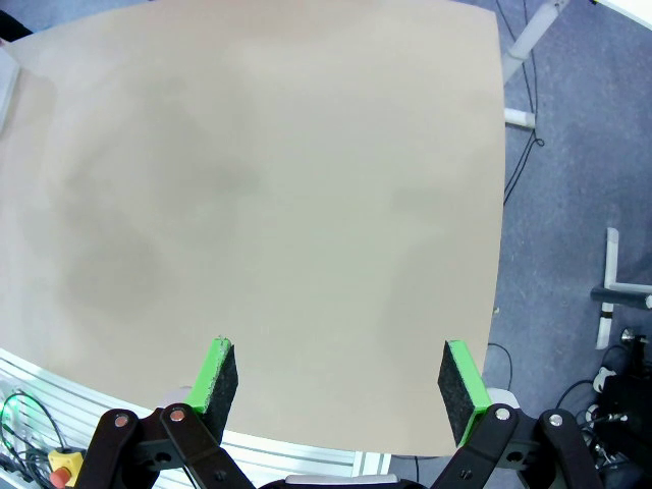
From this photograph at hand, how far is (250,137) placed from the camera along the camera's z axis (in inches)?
16.67

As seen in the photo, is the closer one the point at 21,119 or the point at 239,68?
the point at 239,68

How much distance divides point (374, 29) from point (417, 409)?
0.475 metres

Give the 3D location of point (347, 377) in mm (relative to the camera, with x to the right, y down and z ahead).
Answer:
(25, 143, 409)

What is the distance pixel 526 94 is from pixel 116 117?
1.455 m

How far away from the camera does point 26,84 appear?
46.4 centimetres

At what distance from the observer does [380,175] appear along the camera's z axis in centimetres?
41.1

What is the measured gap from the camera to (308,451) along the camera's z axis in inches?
21.85

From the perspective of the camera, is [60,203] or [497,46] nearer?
[497,46]

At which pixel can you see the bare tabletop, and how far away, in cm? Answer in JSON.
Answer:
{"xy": [264, 205], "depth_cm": 42.0}

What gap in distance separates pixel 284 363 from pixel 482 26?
1.658 ft

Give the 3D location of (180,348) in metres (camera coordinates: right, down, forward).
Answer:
(-0.180, 0.119, 0.425)

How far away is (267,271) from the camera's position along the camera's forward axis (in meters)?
0.418

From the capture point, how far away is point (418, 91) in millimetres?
410

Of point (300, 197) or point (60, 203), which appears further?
point (60, 203)

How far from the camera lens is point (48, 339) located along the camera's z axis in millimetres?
443

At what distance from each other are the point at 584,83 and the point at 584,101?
0.099 metres

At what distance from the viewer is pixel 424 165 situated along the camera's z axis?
408mm
